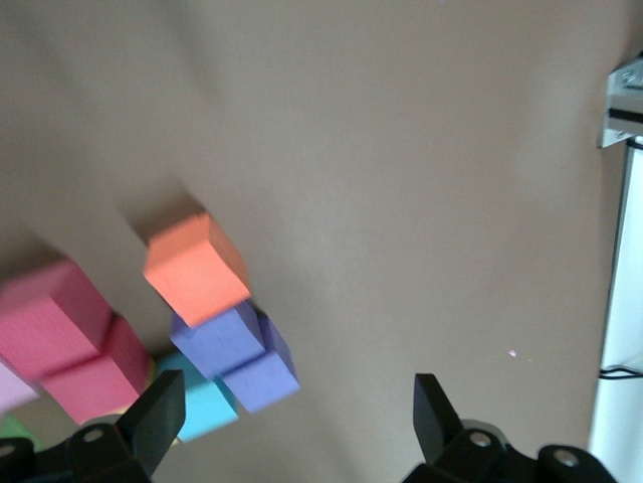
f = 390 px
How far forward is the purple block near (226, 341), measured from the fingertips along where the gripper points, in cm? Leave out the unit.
18
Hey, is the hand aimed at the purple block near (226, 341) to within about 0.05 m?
no
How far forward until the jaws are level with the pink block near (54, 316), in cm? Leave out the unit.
13
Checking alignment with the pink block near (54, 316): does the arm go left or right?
left
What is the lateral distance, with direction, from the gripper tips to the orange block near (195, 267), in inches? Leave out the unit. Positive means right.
-4
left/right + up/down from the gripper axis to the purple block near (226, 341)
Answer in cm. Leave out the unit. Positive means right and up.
-8, -4
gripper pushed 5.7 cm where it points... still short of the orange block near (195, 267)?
yes
